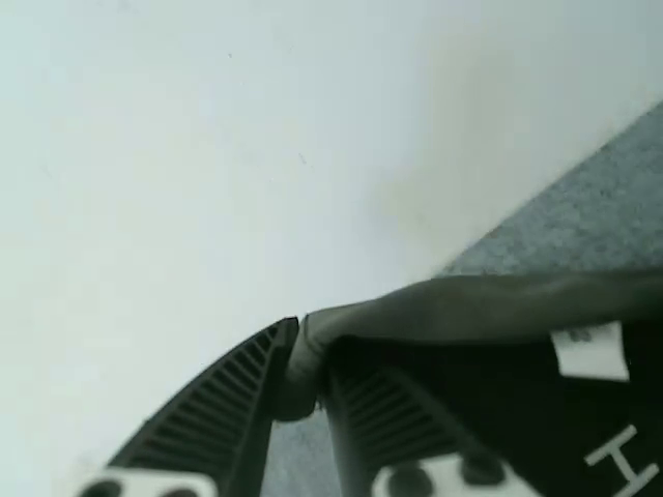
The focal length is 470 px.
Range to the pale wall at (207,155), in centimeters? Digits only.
25.9

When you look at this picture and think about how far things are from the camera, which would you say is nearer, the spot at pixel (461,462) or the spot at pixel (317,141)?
spot at pixel (461,462)

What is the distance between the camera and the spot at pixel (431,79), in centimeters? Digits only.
25.9

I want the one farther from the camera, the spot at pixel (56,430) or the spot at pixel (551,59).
spot at pixel (56,430)

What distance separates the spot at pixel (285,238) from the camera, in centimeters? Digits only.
28.8

